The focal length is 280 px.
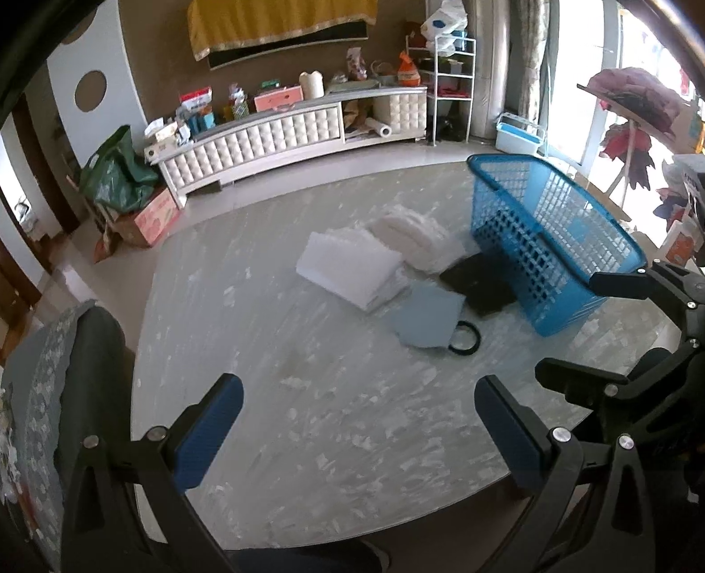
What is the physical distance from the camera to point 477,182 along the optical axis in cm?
32.6

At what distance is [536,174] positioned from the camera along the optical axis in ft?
1.136

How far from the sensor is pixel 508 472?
194mm

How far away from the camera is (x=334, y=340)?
31.2 cm

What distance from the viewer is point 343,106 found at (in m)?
1.466

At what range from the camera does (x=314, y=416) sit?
0.257 m

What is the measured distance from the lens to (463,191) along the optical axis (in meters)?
0.493

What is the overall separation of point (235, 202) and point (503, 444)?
59.66 inches

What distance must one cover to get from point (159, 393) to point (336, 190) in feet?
1.517

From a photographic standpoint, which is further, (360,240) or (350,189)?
(350,189)

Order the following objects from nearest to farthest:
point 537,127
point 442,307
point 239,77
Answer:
point 442,307 → point 239,77 → point 537,127

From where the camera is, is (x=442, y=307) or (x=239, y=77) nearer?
(x=442, y=307)

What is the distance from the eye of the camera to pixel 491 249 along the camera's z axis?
0.350 meters

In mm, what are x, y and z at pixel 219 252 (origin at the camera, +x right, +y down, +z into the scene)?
(-229, -59, 431)

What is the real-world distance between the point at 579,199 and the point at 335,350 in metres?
0.407

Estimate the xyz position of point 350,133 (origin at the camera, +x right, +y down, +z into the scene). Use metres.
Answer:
(-0.016, -0.960, 1.531)

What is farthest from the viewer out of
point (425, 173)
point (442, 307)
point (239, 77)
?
point (239, 77)

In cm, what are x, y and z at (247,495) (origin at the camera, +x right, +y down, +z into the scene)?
(-10.7, 20.9, 20.1)

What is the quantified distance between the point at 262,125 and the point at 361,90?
0.590 m

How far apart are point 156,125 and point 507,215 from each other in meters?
1.651

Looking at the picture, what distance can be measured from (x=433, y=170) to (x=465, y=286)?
1.099 ft

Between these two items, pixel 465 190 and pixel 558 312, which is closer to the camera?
pixel 558 312

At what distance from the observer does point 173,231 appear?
4.103 ft
